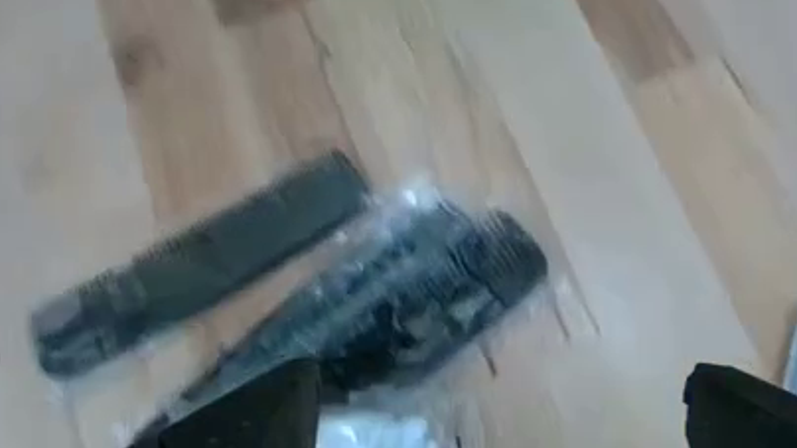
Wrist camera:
Measured against the claw, the comb located at x=198, y=267 lies left.
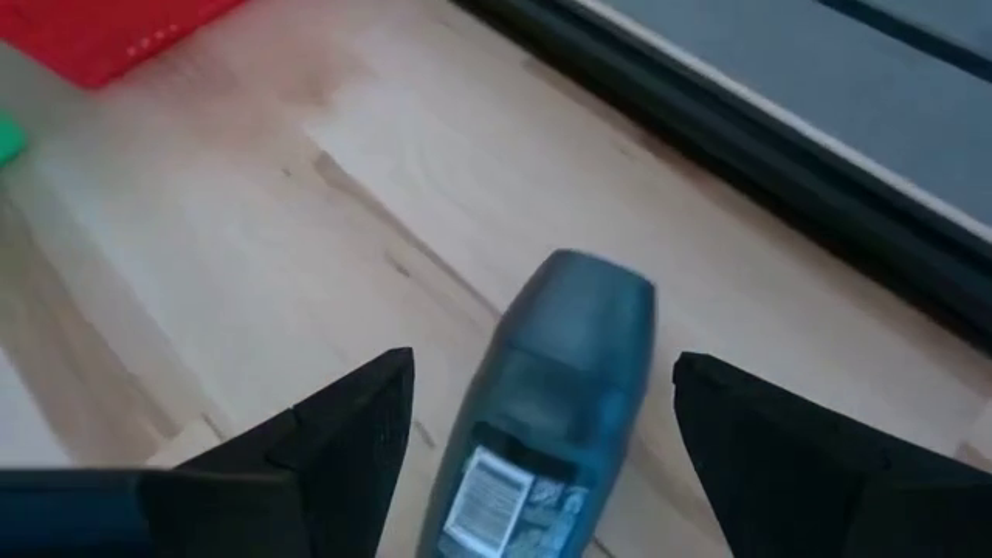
Measured against the claw, the red bin located at x=87, y=37 lies left.
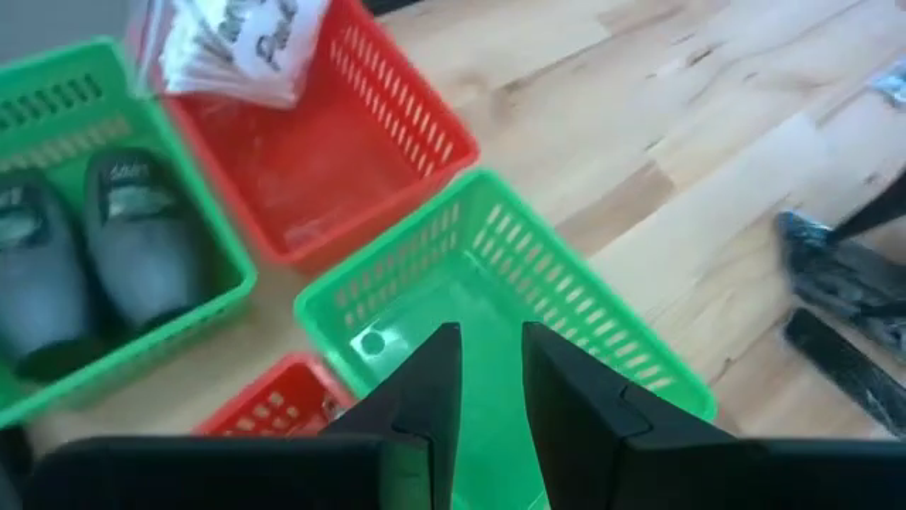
Measured against the claw, the red bin located at x=326, y=167 lies left.
